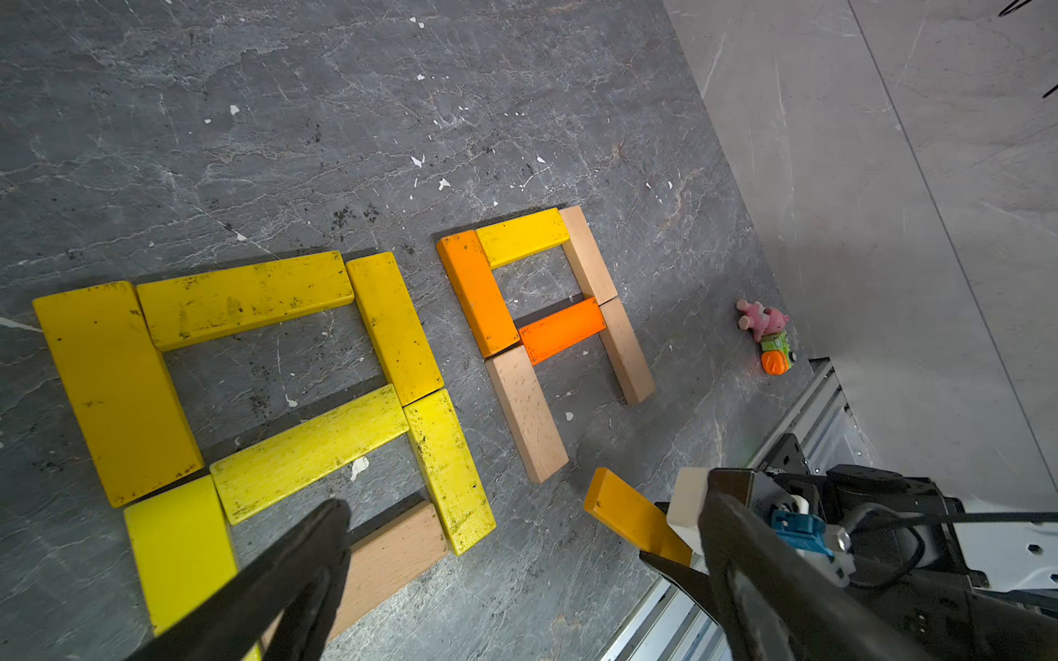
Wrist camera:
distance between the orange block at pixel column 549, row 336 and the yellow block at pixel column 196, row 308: 214 mm
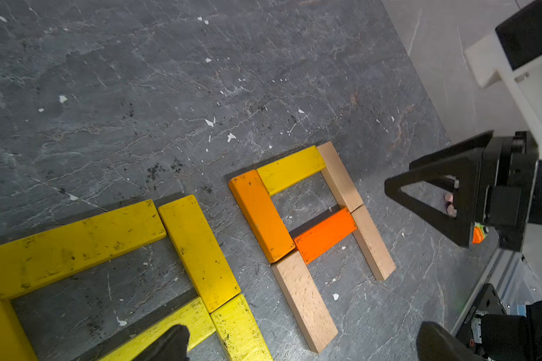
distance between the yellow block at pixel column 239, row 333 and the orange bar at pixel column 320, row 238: 119 mm
